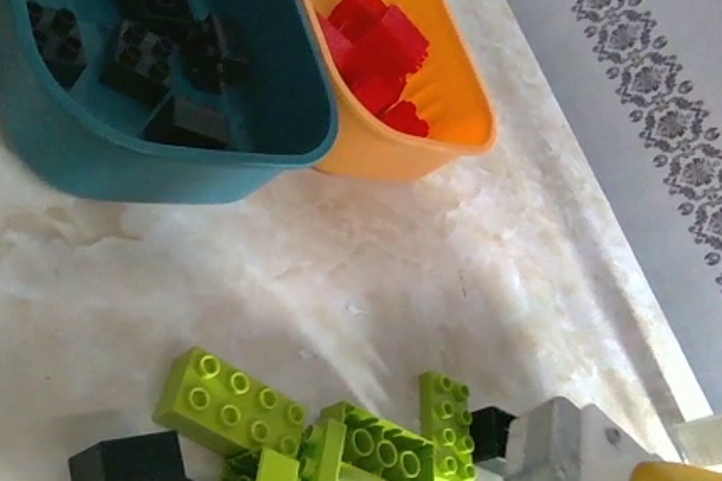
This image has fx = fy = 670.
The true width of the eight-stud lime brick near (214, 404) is 3.4 cm.
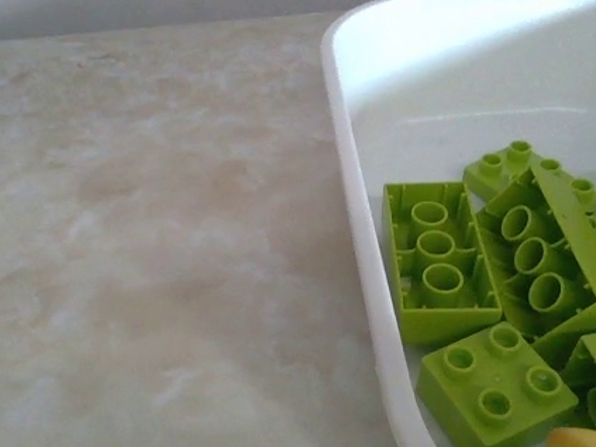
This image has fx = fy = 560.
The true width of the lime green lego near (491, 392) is 3.5 cm.
